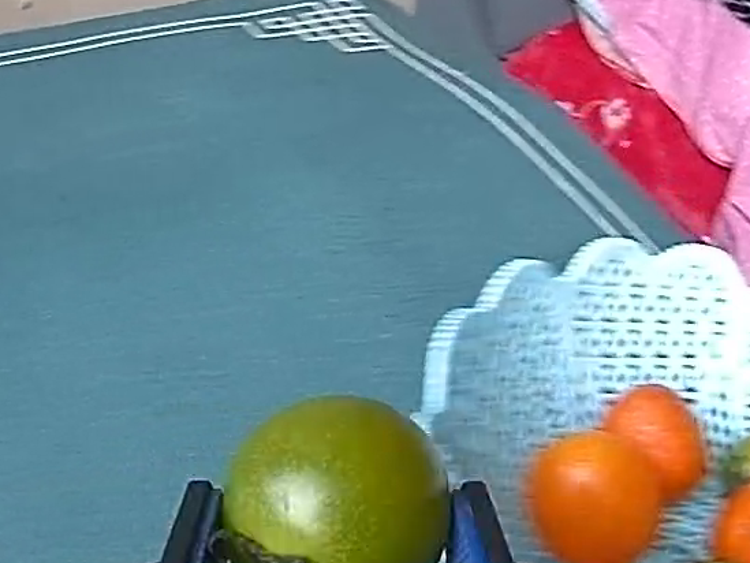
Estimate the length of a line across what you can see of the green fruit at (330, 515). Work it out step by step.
Physical size ≈ 3.1 cm
Edges: (223, 515), (448, 515)
Size in the image = 448 - 223 = 225 px
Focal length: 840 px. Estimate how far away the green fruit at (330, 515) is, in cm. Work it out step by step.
Depth = focal length * physical size / size in the image = 840 * 3.1 / 225 = 11.6 cm
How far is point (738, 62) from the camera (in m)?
1.172
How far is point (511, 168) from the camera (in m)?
0.400
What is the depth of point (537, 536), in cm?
22.0
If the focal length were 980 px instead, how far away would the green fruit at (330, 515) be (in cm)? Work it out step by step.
Depth = focal length * physical size / size in the image = 980 * 3.1 / 225 = 13.5 cm
